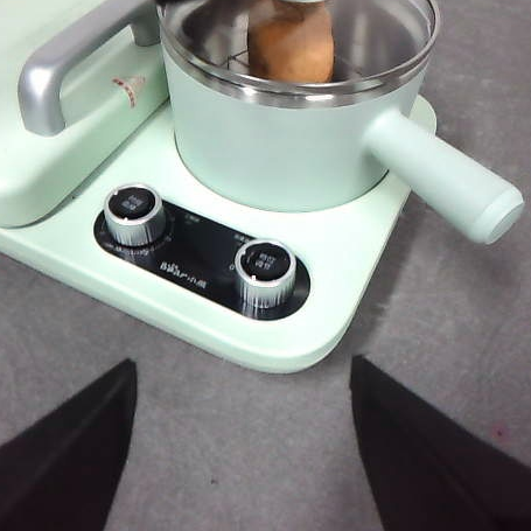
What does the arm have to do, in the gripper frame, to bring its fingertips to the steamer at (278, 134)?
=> right by 2.0 cm, up by 2.8 cm, forward by 17.9 cm
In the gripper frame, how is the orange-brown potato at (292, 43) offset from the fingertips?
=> right by 2.9 cm, up by 7.3 cm, forward by 22.1 cm
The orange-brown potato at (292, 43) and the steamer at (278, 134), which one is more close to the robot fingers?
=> steamer
